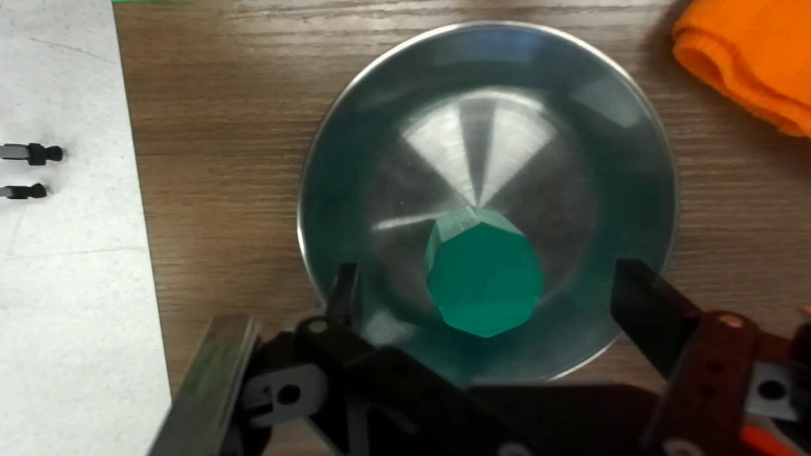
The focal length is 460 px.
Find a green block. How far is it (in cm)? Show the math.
Pixel: (485, 277)
Edge pixels: (430, 291), (533, 250)
Apparent size = √((533 − 430)² + (291 − 250)²) = 111 px
Actual size ≈ 3.4 cm
Distance from the camera = focal length × actual size ÷ apparent size = 460 × 3.4 ÷ 111 = 14.1 cm
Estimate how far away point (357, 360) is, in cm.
9.4
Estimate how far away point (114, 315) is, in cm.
93.3
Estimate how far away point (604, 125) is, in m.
0.17
